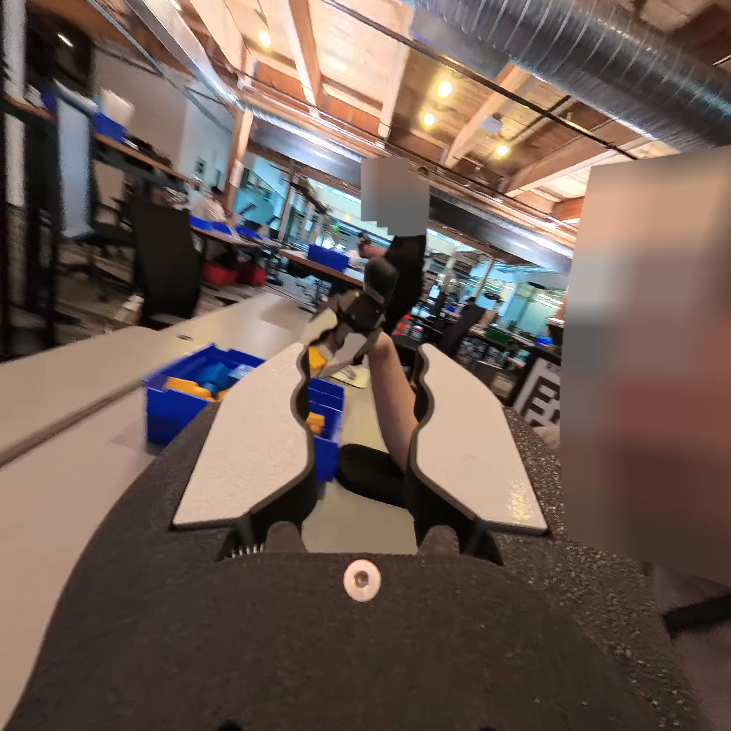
Input: How big is the depth gap between the spot at pixel x=631, y=98 and the spot at pixel x=81, y=384, in centimetres? Round it.
Output: 148
Input: How do the spot at pixel x=492, y=557 and the spot at pixel x=435, y=104 compare, which is closer to the camera?
Output: spot at pixel x=492, y=557
Input: quick check: the spot at pixel x=309, y=511 or the spot at pixel x=430, y=11 closer to cam?
Output: spot at pixel x=309, y=511
Input: what is distance of the spot at pixel x=21, y=8 to the camera
Answer in centimetres. Round it.
Output: 355
